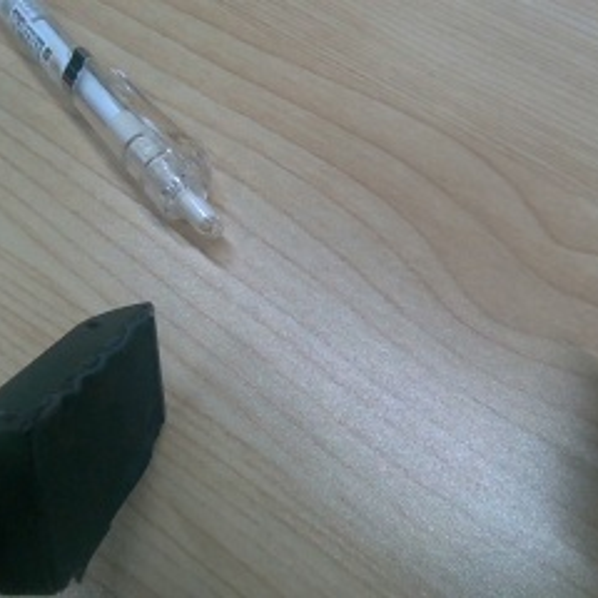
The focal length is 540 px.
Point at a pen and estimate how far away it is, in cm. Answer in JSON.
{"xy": [160, 155], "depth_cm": 11.8}
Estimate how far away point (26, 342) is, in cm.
10.9
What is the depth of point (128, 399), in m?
0.078
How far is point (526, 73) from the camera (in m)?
0.143
